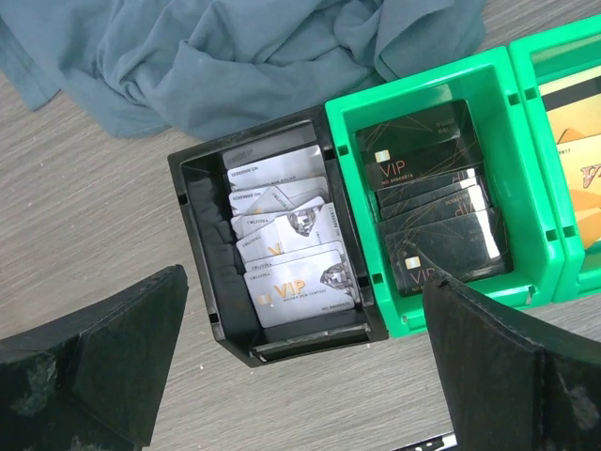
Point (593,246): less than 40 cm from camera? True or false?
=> True.
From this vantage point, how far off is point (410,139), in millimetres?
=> The depth is 325 mm.
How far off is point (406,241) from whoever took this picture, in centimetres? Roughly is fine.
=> 33 cm from the camera.
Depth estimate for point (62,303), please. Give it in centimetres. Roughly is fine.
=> Estimated at 41 cm.
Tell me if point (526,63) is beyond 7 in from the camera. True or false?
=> True.
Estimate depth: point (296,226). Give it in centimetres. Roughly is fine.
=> Around 34 cm.
